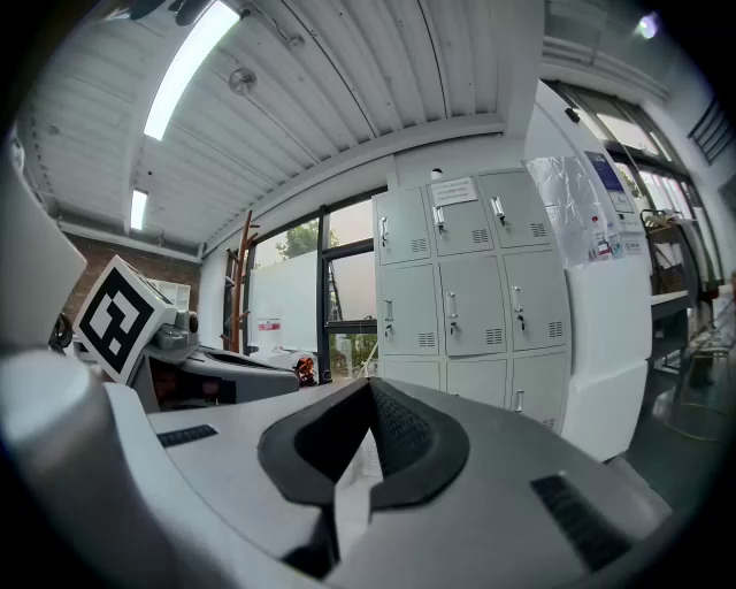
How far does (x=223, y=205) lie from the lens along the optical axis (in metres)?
2.050

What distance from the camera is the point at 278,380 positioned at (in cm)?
13.6

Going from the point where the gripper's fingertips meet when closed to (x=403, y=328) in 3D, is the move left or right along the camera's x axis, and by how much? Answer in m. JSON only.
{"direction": "right", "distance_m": 0.154}

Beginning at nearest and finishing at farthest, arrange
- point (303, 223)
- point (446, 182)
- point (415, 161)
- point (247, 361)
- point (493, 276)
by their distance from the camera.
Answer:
point (247, 361) < point (493, 276) < point (446, 182) < point (415, 161) < point (303, 223)

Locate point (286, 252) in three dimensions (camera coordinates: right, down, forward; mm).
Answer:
(-1228, -609, 2343)

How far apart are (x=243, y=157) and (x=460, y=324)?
2.561 meters

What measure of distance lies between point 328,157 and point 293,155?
1.271 feet

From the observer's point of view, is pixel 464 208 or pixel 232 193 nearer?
pixel 464 208

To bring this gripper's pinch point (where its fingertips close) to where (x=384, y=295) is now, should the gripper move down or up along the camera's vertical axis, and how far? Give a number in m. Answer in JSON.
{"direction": "up", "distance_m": 0.049}

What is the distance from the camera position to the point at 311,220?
86.28 inches

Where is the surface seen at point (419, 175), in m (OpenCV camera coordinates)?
(0.425, -1.063, 1.346)

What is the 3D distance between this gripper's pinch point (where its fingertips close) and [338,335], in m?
1.793

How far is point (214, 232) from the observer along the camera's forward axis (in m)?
2.694

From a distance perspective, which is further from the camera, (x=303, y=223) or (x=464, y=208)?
(x=303, y=223)

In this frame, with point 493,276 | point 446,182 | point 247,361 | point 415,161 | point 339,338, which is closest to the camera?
point 247,361

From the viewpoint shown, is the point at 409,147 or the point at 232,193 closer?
the point at 409,147

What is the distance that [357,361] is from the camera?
69.14 inches

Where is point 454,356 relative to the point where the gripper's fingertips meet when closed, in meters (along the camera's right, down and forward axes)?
(0.366, 0.213, 0.577)

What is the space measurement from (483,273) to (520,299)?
195 millimetres

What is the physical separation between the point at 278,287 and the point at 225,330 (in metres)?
1.869

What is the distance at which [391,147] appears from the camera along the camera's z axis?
1.374 m

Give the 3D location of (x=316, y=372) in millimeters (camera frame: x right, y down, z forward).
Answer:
(-595, 849, 1755)

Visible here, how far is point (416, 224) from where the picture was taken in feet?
2.698

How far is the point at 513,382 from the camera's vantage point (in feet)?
1.849

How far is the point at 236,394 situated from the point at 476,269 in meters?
0.833

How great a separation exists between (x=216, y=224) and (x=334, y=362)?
3265 millimetres

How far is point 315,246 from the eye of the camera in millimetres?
2099
